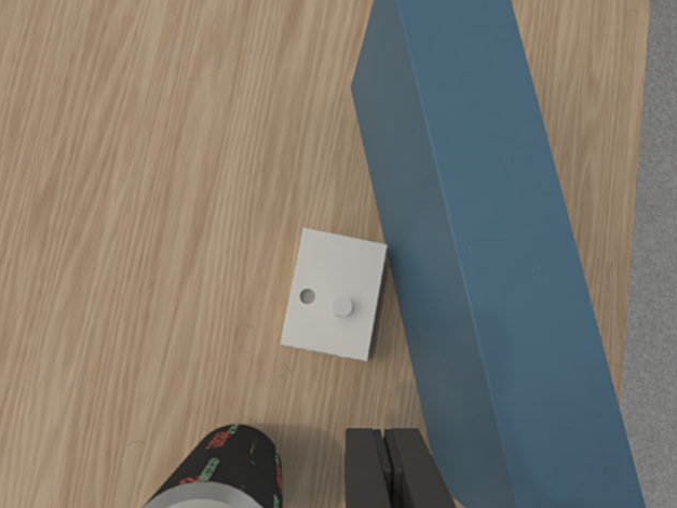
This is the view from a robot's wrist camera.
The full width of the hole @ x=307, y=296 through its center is 0.9 cm.
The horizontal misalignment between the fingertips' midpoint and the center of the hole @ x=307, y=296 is 5.5 cm.
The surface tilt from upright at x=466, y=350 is 0°.
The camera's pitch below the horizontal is 76°.
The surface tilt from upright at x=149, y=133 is 90°.
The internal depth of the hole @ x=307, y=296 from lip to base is 1.0 cm.
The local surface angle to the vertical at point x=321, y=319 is 90°.
